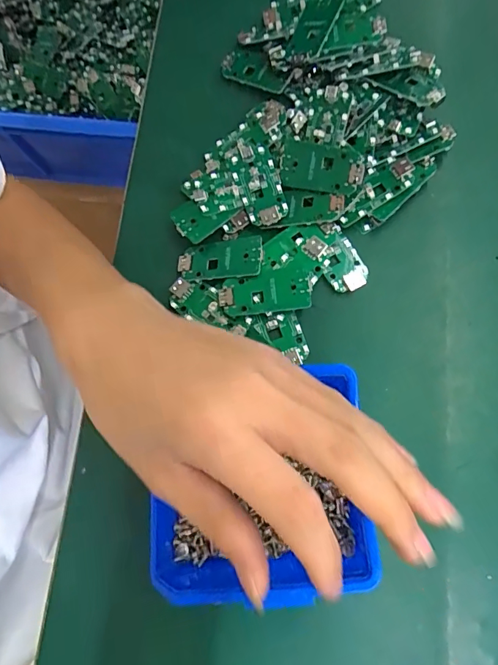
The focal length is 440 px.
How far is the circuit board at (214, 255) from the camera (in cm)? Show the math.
Opposite edges: (177, 263), (262, 254)
True span ~ 6.1 cm
Span in the image = sqrt((262 - 177)**2 + (263 - 254)**2) = 85 px
Distance from the camera = focal length * true span / span in the image = 440 * 6.1 / 85 = 31.6 cm
